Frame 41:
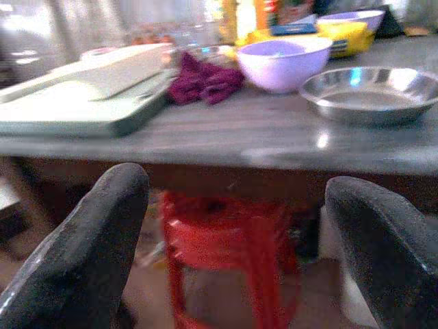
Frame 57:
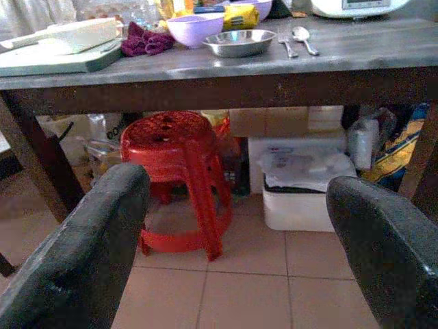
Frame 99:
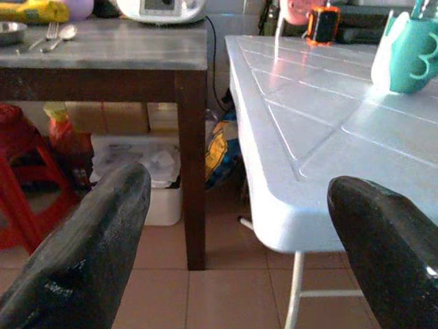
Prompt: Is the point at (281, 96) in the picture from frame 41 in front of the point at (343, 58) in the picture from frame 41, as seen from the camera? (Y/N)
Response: Y.

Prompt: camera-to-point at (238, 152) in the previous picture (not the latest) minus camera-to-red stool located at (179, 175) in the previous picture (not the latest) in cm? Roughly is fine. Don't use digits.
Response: Forty centimetres.

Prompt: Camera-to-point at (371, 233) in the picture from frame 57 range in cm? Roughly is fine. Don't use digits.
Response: Eight centimetres.

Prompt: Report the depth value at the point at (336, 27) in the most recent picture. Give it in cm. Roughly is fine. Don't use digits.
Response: Seventy-one centimetres.

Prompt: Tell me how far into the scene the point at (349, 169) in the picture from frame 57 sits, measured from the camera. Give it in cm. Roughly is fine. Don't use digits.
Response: Ninety-five centimetres.

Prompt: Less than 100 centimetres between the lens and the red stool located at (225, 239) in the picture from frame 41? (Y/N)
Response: Y.

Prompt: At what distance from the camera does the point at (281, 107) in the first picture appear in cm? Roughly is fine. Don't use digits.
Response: Thirty-seven centimetres.

